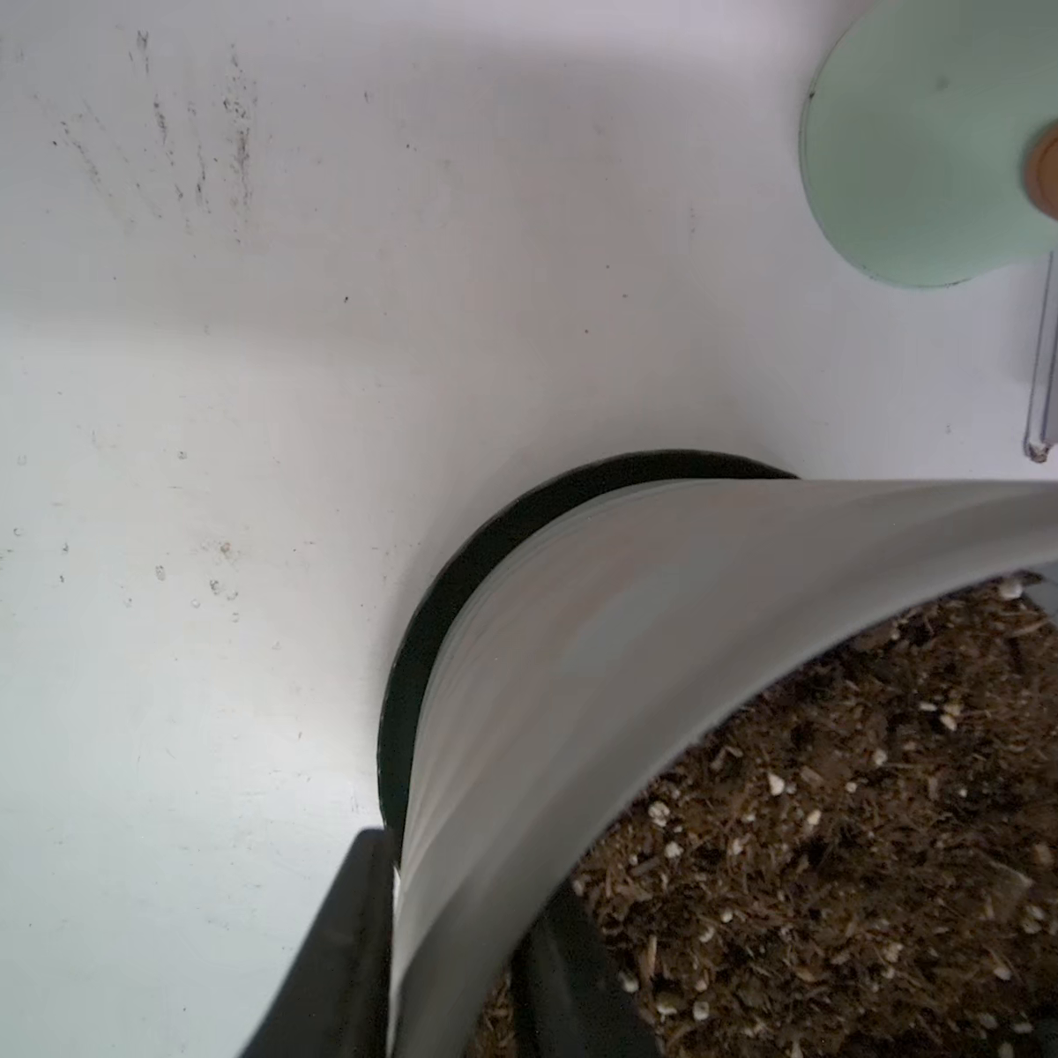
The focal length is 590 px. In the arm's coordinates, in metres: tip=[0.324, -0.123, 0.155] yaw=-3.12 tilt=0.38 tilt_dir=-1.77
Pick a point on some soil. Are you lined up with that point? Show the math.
Soil: at (926, 780)
Spot straight below the gripper: (457, 857)
Gap right in the image ≈ 0.145 m
Gap up in the image ≈ -0.030 m, after correcting for the viewing angle (in raw pixels, the point is above the landing spot)
Image right, in the arm's axes = (cos(yaw), sin(yaw)) = (cos(-3.12), sin(-3.12)) = (-1.000, -0.022)
Image up, in the arm's axes = (-sin(yaw), cos(yaw)) = (0.022, -1.000)
Move = gap right · image right + gap up · image up = 0.145 · (-1.000, -0.022) + (-0.030) · (0.022, -1.000) = (-0.146, 0.027) m
Target = tip + move = (0.324, -0.123) + (-0.146, 0.027) = (0.178, -0.096) m
Length of the move = √((-0.146)² + 0.027²) = 0.148 m
Lined up (within 0.02 m)? 0.148 ≥ 0.02, so no
